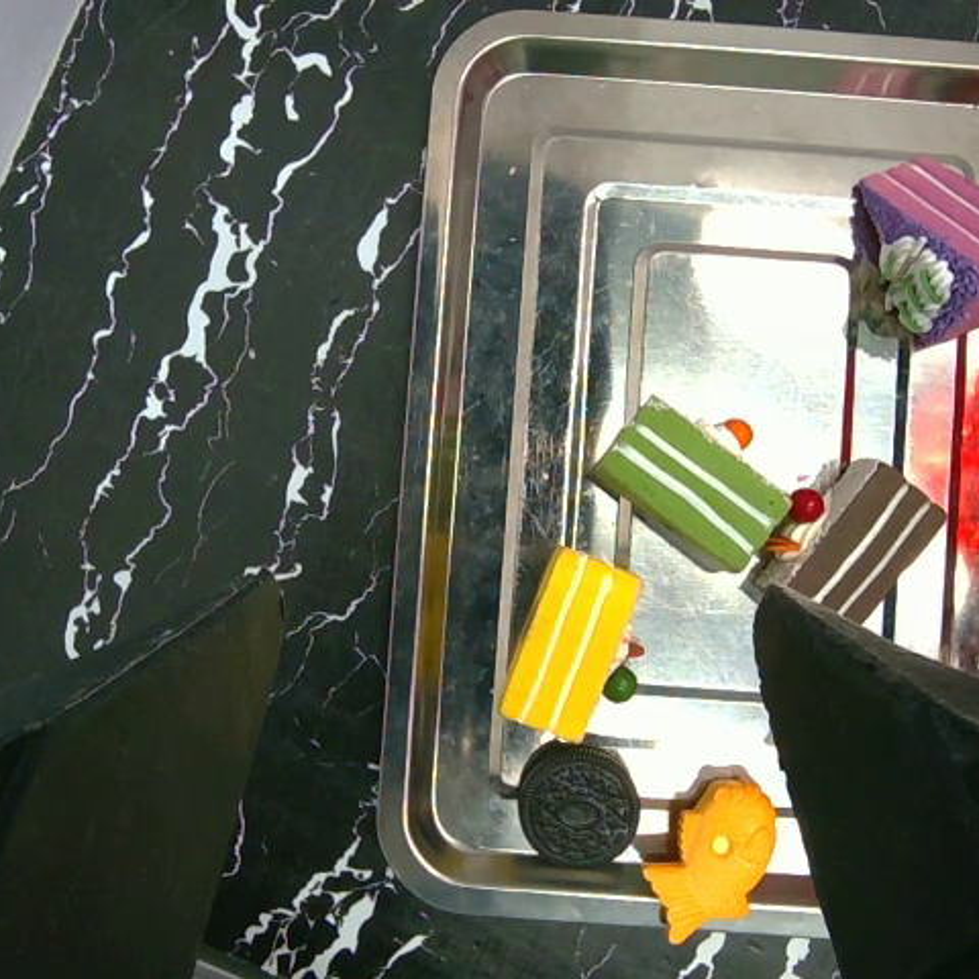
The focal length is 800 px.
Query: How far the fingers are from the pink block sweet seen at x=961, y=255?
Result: Distance from the claw tips to the pink block sweet seen at x=961, y=255 is estimated at 22.0 cm.
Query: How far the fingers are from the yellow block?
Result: Distance from the claw tips to the yellow block is estimated at 13.7 cm.
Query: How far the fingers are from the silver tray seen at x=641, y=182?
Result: Distance from the claw tips to the silver tray seen at x=641, y=182 is estimated at 22.6 cm.
